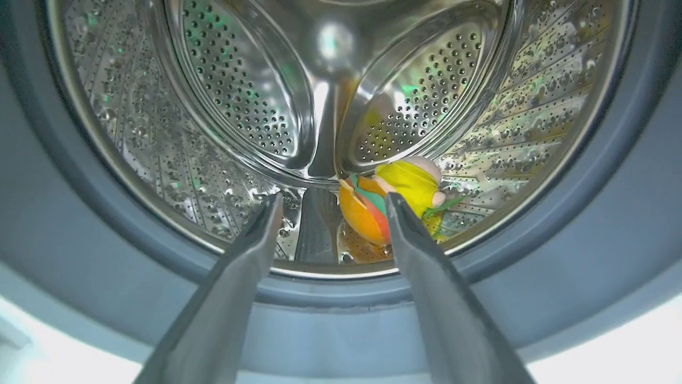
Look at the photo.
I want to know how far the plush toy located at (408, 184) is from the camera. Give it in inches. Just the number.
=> 14.9
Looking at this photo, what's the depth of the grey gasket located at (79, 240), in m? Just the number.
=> 0.140
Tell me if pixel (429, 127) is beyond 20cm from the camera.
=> Yes.
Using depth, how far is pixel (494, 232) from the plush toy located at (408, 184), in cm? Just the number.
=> 19.0
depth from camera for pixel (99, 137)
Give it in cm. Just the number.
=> 16.5
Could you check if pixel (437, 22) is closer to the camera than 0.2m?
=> No.
